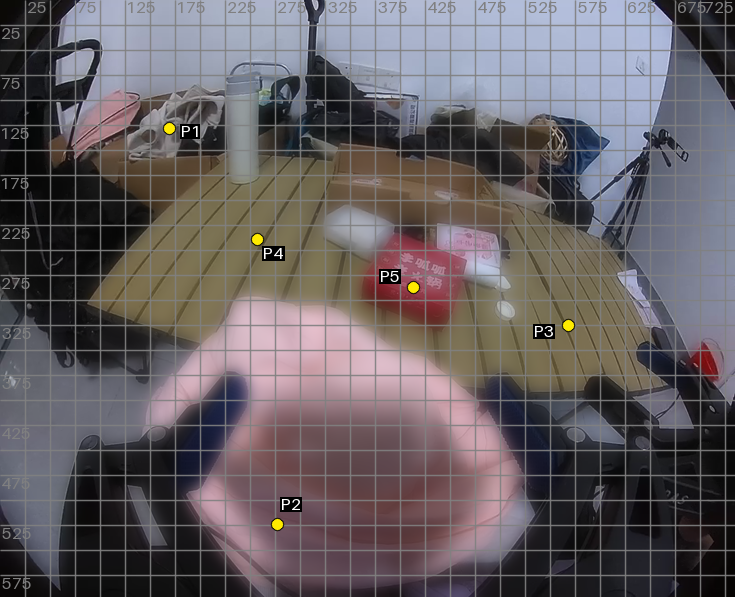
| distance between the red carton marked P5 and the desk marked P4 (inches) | 9.2 |
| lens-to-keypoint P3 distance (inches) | 14.2 |
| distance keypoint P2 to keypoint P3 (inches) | 17.8 |
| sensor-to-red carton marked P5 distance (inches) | 12.1 |
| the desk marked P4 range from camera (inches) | 15.1 |
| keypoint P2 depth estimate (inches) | 4.9 |
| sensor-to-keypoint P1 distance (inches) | 21.9 |
